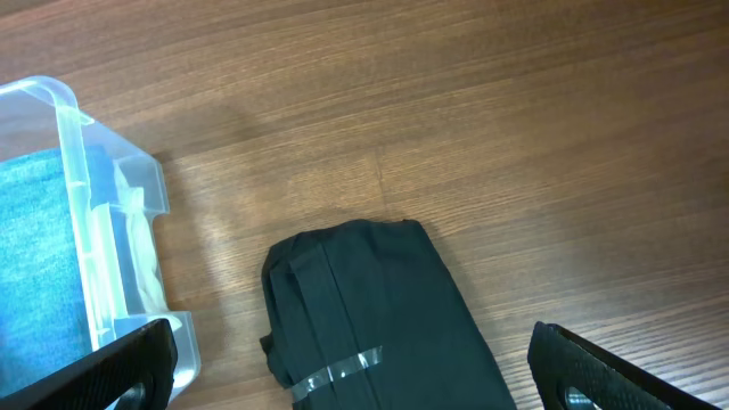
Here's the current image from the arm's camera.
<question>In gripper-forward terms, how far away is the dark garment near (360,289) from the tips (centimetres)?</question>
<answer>18.5 centimetres</answer>
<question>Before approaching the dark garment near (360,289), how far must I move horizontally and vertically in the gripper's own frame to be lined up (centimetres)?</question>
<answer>left 0.2 centimetres; down 12.7 centimetres</answer>
